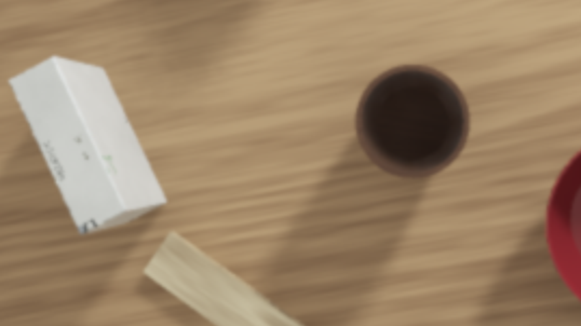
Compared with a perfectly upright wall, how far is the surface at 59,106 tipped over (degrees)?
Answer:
89
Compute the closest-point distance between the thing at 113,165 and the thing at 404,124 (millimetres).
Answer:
109
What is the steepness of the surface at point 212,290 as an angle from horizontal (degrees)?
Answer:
0
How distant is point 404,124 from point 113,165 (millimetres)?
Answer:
145
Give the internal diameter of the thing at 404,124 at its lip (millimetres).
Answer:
47
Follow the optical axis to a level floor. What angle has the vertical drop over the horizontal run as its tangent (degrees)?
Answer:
81
